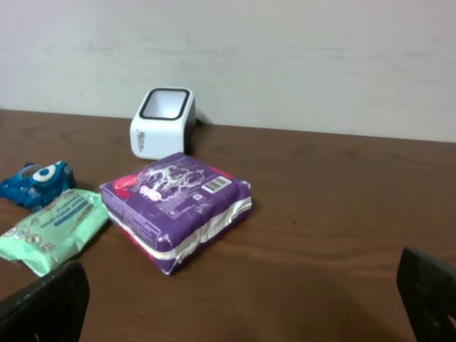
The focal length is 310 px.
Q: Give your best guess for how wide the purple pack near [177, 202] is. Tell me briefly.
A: Just about 12 cm.
